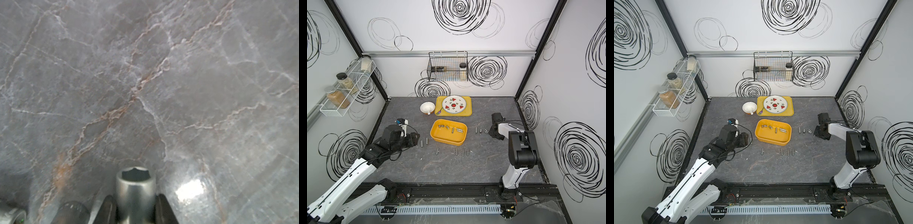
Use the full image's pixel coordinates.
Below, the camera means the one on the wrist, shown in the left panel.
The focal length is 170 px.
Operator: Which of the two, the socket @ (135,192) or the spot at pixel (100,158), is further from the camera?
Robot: The spot at pixel (100,158)
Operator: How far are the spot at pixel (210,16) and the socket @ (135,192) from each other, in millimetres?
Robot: Approximately 98 mm
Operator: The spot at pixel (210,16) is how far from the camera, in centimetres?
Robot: Approximately 10.1 cm
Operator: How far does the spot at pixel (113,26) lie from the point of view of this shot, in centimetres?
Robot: Approximately 9.5 cm
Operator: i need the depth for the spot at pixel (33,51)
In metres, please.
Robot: Approximately 0.090 m
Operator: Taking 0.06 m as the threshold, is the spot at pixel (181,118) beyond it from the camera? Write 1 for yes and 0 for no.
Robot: 1
